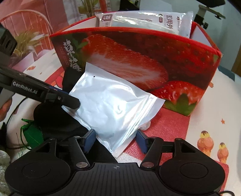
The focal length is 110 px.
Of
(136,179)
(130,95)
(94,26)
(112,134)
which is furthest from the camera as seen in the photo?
(94,26)

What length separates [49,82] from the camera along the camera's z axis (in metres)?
0.290

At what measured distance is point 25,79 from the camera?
0.317 feet

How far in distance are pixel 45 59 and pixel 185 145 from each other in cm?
55.9

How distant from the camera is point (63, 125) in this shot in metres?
0.175

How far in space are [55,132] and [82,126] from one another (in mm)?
49

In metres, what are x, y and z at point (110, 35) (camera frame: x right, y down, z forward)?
(-0.006, -0.095, 0.131)

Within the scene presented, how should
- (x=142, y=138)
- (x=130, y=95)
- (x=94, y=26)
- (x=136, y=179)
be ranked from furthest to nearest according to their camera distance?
(x=94, y=26) > (x=130, y=95) > (x=142, y=138) > (x=136, y=179)

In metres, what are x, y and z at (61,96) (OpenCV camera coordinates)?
(-0.081, -0.014, 0.158)

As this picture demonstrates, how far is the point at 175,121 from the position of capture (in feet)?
0.565

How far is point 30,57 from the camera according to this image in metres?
0.393

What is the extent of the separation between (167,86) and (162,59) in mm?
44

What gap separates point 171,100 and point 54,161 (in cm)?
17.5

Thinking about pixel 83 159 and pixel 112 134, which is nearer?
pixel 83 159

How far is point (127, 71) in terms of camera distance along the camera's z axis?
0.556 feet

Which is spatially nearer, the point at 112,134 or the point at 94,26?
the point at 112,134

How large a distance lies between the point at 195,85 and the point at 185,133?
80 millimetres

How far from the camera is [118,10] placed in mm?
709

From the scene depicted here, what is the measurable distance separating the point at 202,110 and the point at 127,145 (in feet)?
0.540

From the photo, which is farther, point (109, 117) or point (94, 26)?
point (94, 26)

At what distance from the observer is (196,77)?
11.3cm

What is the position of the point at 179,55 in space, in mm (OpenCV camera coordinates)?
(75, -58, 106)

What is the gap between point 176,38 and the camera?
9.3cm
